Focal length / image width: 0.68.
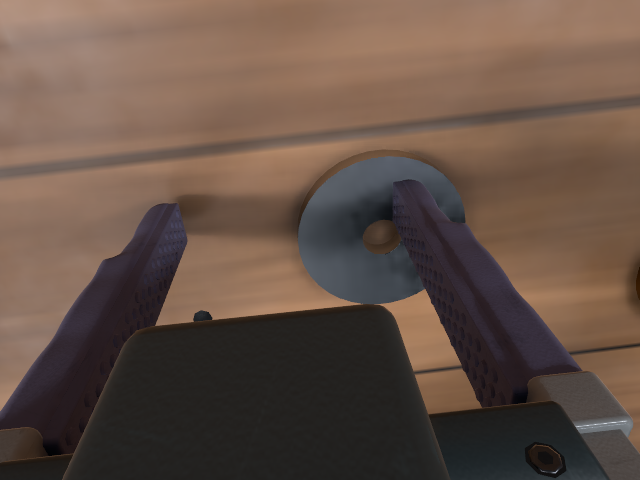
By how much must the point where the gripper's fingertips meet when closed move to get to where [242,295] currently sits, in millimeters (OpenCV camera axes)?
(-23, 36, 28)

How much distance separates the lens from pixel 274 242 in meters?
0.183

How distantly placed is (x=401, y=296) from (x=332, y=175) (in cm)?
6.5

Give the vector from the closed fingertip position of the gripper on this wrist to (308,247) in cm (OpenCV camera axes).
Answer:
(0.7, 1.4, 0.8)

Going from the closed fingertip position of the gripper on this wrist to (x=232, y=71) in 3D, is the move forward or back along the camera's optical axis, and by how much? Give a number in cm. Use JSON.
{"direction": "back", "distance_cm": 1.9}

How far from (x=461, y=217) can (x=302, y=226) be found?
6.4cm

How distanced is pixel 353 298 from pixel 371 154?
0.210 ft

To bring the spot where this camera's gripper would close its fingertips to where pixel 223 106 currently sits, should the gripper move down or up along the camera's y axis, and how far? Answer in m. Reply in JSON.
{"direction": "up", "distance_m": 0.036}

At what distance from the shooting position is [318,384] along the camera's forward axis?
41 millimetres

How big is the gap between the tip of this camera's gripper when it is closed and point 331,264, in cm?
3.0

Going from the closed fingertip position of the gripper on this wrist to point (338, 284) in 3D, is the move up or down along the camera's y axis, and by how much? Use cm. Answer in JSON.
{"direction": "down", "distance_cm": 3.0}

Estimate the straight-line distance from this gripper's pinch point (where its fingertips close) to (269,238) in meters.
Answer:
0.020

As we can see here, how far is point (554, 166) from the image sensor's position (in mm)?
175

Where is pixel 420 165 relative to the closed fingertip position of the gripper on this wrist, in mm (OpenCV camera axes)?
(49, -17, -6)

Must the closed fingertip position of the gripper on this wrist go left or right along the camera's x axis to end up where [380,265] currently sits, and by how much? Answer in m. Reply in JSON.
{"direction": "right", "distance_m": 0.037}

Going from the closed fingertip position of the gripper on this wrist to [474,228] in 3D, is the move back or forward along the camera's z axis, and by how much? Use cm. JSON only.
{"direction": "forward", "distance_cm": 1.9}

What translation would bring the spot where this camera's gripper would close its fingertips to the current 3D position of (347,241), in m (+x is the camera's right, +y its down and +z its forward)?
(0.023, 0.011, 0.008)

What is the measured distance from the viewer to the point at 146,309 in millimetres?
122

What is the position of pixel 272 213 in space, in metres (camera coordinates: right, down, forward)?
(-0.019, -0.011, 0.176)

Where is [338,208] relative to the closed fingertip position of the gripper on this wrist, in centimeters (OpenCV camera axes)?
(1.9, -0.1, 0.1)
